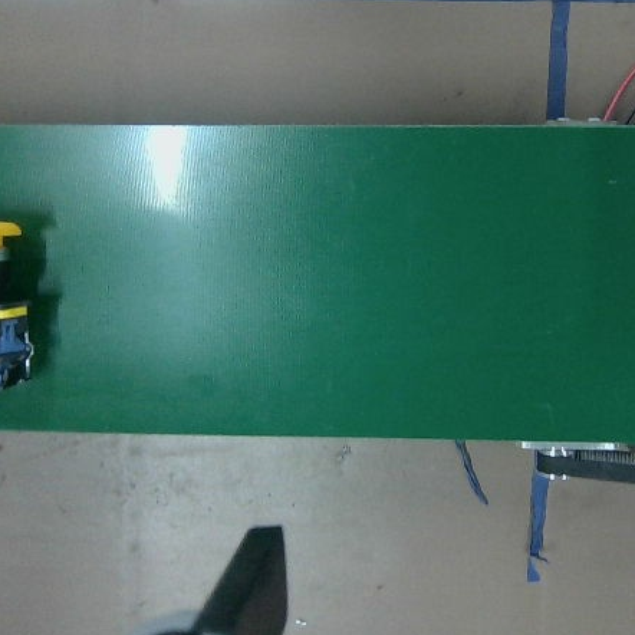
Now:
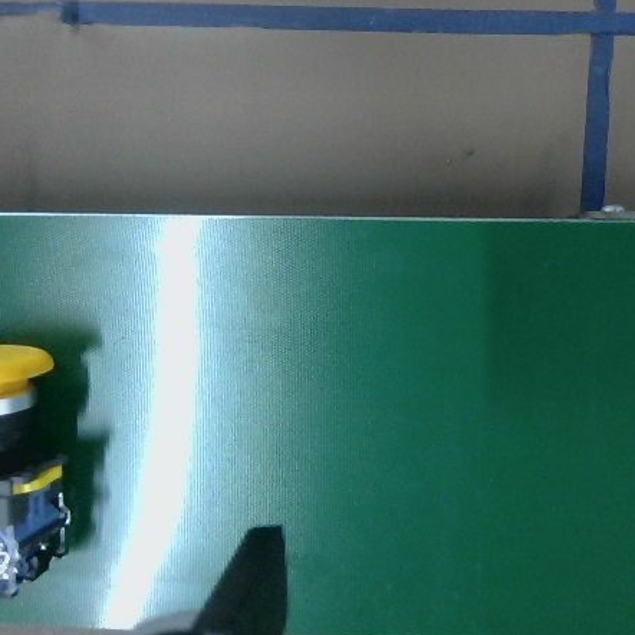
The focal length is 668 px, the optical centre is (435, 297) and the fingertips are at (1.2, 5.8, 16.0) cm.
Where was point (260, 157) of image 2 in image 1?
[294, 94]
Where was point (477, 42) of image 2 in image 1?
[465, 7]
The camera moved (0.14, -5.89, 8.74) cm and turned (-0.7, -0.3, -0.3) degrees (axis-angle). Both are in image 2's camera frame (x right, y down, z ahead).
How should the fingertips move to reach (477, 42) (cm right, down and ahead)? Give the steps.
Match in image 1: (465, 7)
Lens distortion: small
Corrected for the turn = (465, 7) rotated by (0.7, 0.3, 0.3) degrees = (470, -3)
Parallax in y = -3 - 42 = -45 px
Pixels from centre = -3 - 297 = -300 px
Depth = (focal length × move down - pixels from centre × move ahead) / parallax = (668 × (-5.89) - (-300) × 8.74) / (-45) = (-3934.52 - (-2622)) / (-45) = -1312.52 / (-45) = 29.2 cm
Right of the camera = (x - centre x) × depth / focal length = (477 - 435) × 29.2 / 668 = 1.8 cm
Down from the camera = (y - centre y) × depth / focal length = (42 - 297) × 29.2 / 668 = -11.1 cm
Offset = (right, down, depth) - fingertips = (1.8, -11.1, 29.2) - (1.2, 5.8, 16.0) = (0.6, -16.9, 13.2) cm
If I closed now, would that point be between the fingertips? no
